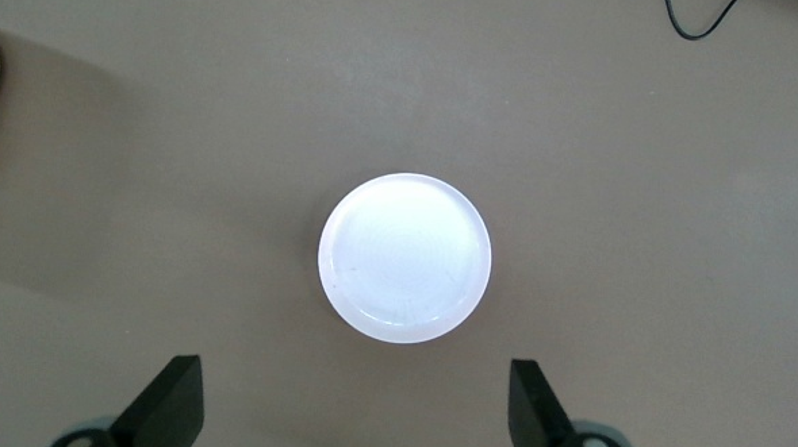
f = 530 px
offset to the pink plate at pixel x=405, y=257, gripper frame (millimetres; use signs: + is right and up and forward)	[+25, -69, +401]
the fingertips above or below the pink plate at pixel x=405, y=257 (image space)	below
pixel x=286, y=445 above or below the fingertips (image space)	below
